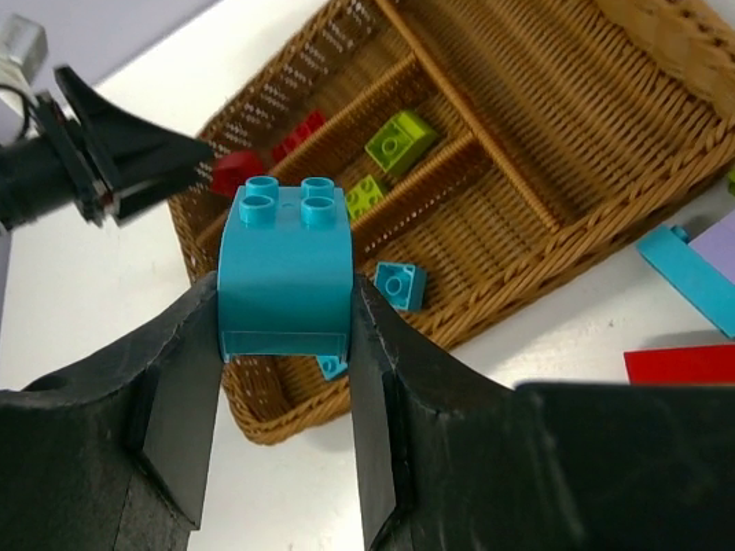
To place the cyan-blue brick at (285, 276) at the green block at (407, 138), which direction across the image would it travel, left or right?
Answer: right
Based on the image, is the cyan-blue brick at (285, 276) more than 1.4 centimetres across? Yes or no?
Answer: yes
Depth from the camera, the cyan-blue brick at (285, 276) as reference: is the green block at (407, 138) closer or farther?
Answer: farther
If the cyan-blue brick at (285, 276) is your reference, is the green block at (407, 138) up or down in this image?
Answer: up
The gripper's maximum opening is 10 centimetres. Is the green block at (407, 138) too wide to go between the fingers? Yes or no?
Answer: no
